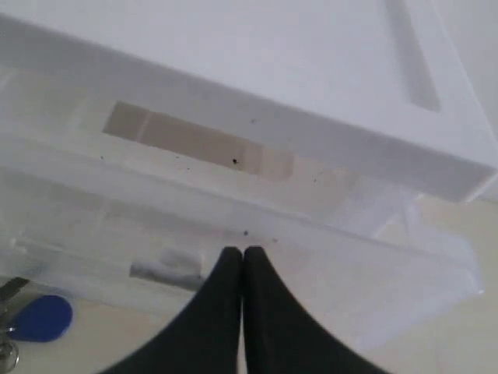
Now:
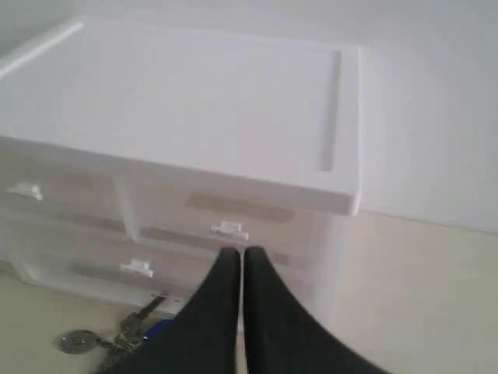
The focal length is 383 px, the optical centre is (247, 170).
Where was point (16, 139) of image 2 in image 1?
out of view
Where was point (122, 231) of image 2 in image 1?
out of view
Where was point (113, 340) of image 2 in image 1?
out of view
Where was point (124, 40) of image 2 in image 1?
out of view
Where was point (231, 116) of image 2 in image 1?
out of view
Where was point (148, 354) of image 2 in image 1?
on the gripper
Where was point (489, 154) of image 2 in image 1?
[493, 102]
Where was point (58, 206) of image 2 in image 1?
out of view
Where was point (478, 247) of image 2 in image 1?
[441, 203]
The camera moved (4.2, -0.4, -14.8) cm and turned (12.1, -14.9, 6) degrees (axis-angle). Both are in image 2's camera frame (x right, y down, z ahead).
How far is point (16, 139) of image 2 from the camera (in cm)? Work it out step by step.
Match in image 1: out of view, so can't triangulate
Estimated depth ≈ 28.7 cm
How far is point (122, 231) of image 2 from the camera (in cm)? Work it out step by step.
Match in image 1: out of view, so can't triangulate
Estimated depth ≈ 33.8 cm
